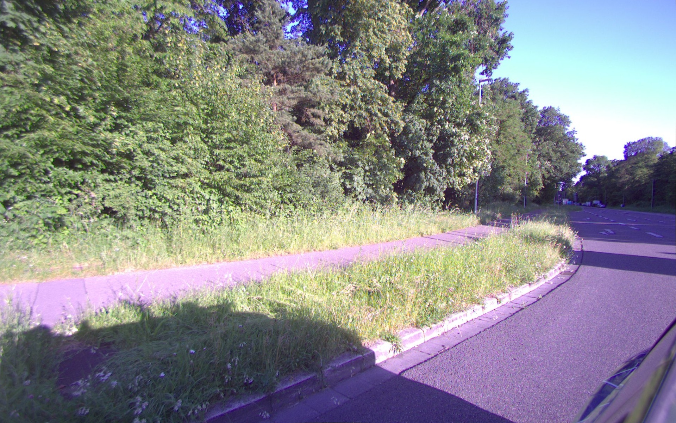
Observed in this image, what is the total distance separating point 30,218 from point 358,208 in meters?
9.59

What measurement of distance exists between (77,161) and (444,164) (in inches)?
615

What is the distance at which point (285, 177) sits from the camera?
434 inches

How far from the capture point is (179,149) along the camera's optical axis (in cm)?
808

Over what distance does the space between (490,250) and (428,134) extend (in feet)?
38.0

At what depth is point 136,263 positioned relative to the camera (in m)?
6.34

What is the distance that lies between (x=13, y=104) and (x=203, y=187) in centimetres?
424

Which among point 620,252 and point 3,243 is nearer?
point 3,243

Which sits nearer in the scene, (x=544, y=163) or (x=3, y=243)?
(x=3, y=243)

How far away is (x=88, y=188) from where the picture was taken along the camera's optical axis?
23.0 feet

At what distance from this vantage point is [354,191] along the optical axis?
14869 millimetres

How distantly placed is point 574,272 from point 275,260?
669cm

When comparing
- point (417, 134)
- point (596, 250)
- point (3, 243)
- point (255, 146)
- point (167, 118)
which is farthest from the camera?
point (417, 134)

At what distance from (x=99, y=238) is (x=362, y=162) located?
33.6ft

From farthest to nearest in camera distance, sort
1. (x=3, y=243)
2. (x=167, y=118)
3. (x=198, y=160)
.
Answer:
1. (x=198, y=160)
2. (x=167, y=118)
3. (x=3, y=243)

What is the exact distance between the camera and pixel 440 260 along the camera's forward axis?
19.9ft

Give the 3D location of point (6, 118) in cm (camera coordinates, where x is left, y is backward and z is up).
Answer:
(606, -648, 158)

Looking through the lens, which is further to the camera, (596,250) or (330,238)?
(596,250)

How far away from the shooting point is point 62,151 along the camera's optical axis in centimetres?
668

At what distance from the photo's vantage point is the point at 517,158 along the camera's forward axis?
4580 cm

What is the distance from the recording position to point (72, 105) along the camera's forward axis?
24.1ft

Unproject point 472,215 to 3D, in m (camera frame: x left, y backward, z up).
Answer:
(-7.64, -19.17, -0.43)

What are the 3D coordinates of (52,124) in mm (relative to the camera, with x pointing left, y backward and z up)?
(5918, -7376, 1679)
